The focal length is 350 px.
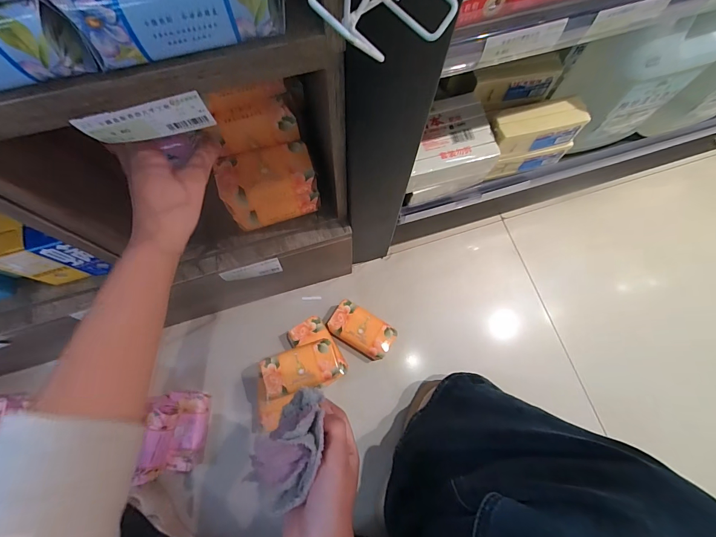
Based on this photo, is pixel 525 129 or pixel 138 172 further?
pixel 525 129

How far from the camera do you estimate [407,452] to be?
1.705 feet

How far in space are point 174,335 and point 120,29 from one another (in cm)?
61.2

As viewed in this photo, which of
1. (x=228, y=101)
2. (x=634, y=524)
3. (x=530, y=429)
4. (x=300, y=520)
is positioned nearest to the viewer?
(x=634, y=524)

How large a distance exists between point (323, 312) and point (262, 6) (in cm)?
55.5

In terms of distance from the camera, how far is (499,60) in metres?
0.378

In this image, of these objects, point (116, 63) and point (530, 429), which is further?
point (530, 429)

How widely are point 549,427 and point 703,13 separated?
20.78 inches

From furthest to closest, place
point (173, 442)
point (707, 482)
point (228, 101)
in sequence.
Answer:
point (707, 482) → point (173, 442) → point (228, 101)

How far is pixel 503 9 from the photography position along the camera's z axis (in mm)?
335

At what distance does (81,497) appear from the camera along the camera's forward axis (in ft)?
0.697

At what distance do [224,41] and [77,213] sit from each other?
0.289 metres

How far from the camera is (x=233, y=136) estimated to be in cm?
43.2

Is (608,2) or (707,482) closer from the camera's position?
(608,2)

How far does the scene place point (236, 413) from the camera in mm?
650

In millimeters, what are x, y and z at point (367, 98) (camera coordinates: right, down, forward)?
(9, -157, 322)

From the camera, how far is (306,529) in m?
0.278

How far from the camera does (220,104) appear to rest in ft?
1.309

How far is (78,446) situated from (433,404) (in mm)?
466

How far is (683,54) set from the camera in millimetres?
451

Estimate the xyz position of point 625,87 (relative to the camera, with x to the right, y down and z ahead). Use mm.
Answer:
(367, -248, 478)

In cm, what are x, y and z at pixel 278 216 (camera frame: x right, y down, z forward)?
(-11.3, -7.4, 49.4)

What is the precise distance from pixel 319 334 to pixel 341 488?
0.362 m
